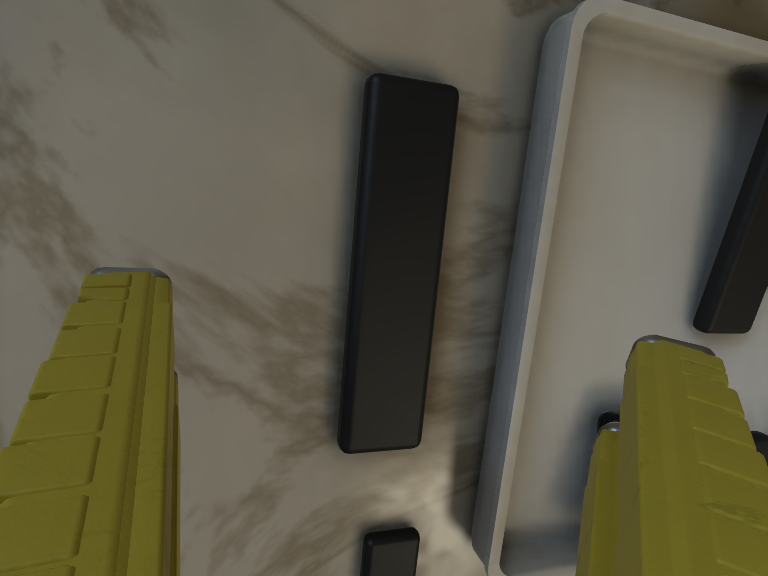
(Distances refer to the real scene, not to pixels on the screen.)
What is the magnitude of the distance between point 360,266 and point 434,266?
1.44 inches

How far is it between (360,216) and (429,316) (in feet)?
0.196

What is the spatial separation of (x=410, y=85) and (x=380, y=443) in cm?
16.9

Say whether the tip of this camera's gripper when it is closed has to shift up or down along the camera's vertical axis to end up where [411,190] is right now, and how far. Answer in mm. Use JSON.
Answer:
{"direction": "up", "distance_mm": 67}

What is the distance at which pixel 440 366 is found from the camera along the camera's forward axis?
10.68 inches

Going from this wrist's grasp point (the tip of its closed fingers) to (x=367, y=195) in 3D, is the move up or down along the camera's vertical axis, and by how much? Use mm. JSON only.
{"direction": "up", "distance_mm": 64}

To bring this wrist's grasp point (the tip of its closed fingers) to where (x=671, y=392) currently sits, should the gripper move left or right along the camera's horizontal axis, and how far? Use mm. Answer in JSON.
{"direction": "right", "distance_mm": 59}

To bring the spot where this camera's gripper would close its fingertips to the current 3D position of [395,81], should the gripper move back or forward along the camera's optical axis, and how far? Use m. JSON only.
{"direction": "forward", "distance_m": 0.074}

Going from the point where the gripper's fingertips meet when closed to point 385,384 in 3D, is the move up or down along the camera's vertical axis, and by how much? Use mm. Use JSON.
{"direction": "down", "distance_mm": 24}

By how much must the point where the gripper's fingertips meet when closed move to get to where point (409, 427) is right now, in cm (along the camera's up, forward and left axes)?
(-4.8, 11.1, -1.0)

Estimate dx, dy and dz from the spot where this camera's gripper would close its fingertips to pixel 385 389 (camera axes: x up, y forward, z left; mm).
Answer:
(-27, 103, 3)

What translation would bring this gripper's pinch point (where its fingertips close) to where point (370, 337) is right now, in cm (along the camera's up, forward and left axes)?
(-0.1, 9.4, 1.0)

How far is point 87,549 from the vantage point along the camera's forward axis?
0.203 ft

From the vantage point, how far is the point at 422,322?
0.247m

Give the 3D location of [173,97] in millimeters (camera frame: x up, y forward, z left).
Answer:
(77, 206, 85)

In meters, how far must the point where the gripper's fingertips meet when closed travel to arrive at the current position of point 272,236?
0.110

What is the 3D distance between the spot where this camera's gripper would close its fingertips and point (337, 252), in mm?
106

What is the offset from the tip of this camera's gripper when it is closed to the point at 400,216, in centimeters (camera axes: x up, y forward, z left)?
(5.5, 8.7, -0.4)

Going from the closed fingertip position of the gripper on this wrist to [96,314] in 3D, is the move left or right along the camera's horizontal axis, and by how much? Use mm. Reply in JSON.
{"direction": "left", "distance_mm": 64}

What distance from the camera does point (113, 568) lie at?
61mm
